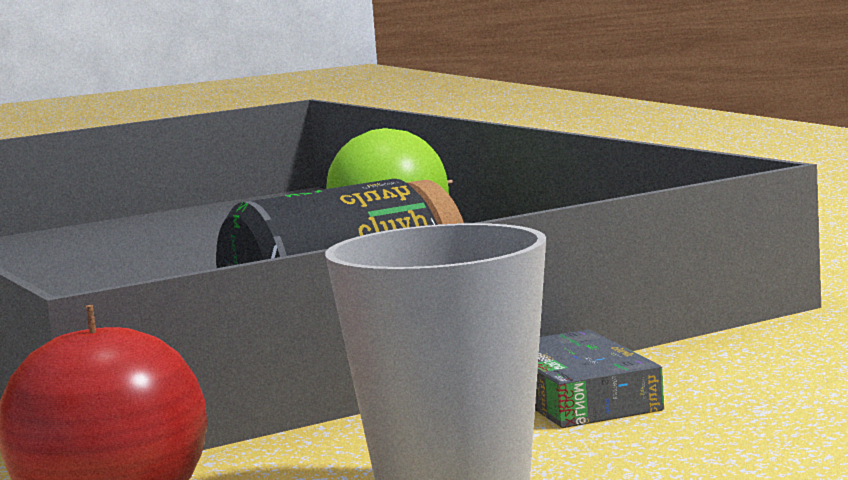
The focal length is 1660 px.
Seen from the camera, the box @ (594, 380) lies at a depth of 69 cm.
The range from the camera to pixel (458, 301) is 57 cm.
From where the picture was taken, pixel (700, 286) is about 82 cm away.
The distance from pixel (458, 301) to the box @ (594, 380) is 14 cm.
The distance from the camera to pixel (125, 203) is 129 cm.
